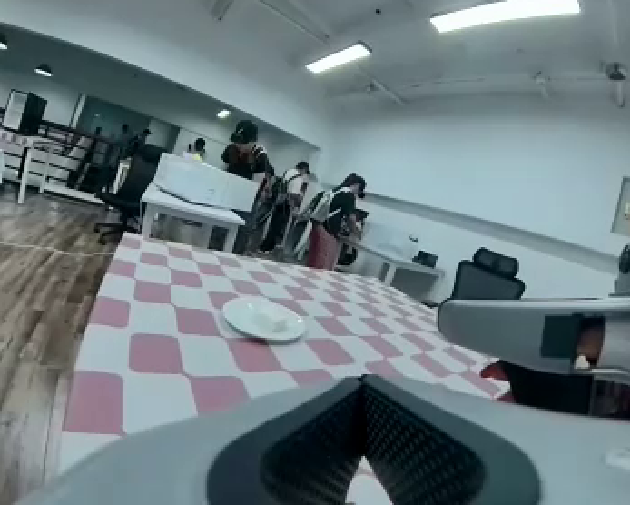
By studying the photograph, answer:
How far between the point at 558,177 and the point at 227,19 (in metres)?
5.207

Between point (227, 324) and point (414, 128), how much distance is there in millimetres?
4096

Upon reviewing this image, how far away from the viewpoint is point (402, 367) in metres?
0.479

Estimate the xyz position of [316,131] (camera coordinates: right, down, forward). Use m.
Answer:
(0.002, -2.385, 5.159)

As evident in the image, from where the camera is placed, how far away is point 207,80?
390.9 cm

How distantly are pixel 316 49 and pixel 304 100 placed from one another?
3.509ft

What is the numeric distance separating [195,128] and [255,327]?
226.99 inches

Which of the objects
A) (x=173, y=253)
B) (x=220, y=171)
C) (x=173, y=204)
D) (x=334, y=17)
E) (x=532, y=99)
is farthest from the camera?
(x=334, y=17)

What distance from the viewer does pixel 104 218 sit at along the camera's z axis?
319.1 centimetres

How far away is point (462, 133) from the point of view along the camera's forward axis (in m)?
3.047

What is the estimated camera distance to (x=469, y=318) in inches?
4.99

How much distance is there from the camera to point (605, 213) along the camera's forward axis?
1.719 m

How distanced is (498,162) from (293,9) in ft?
11.159

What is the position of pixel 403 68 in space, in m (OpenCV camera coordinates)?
(1.205, -2.640, 3.319)

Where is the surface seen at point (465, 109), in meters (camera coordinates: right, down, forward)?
(1.941, -1.897, 3.024)

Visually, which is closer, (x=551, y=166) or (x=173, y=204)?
(x=173, y=204)

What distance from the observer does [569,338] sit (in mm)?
90

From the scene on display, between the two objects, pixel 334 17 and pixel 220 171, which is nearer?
pixel 220 171

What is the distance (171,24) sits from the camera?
10.786 feet

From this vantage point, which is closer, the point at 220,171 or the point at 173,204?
the point at 173,204

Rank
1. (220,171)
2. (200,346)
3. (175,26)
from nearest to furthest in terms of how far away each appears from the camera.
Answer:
(200,346), (220,171), (175,26)

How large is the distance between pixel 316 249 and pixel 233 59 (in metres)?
3.594

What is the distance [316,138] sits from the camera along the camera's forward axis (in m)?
5.218
